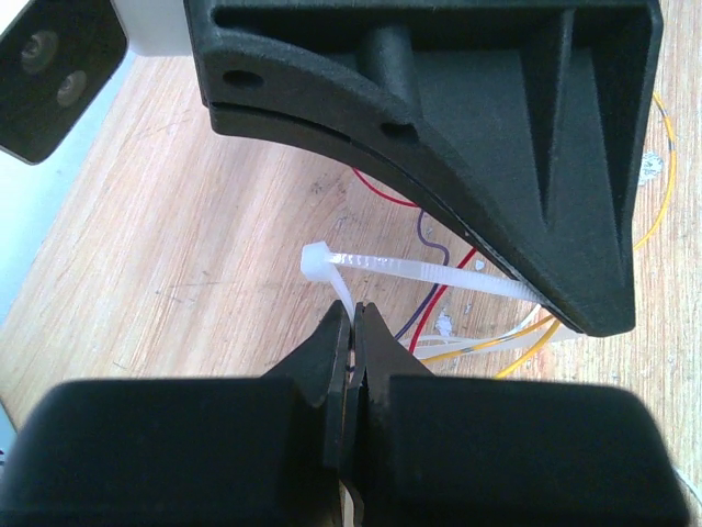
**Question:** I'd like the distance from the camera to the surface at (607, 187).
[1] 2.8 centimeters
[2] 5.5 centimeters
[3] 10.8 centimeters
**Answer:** [3] 10.8 centimeters

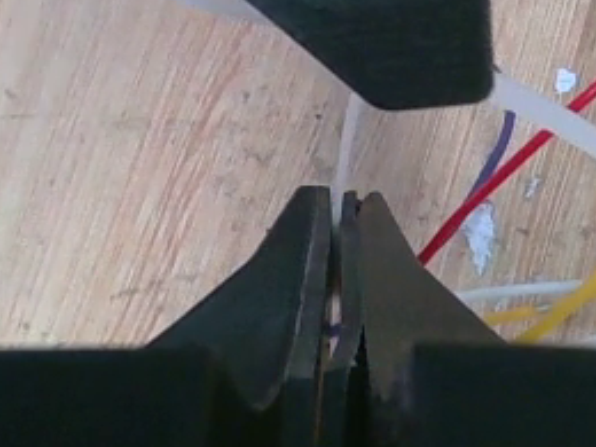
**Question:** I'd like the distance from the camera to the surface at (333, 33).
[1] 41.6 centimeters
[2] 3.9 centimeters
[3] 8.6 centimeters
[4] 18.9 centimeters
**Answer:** [3] 8.6 centimeters

